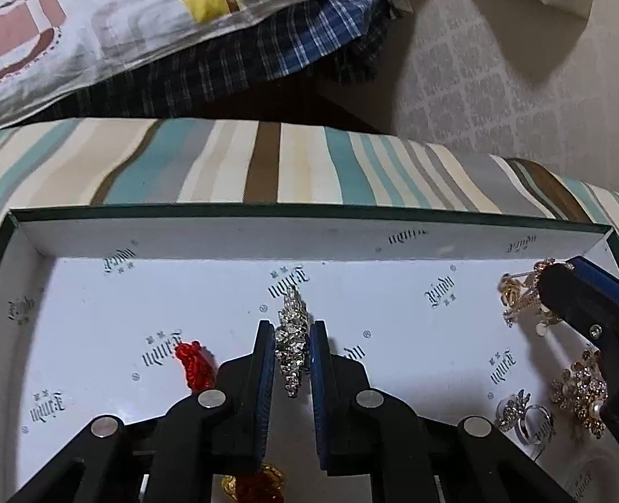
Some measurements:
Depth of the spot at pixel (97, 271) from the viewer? Roughly 0.134 metres
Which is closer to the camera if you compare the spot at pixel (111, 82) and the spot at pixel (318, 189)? The spot at pixel (318, 189)
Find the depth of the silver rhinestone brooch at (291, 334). Roughly 0.131 metres
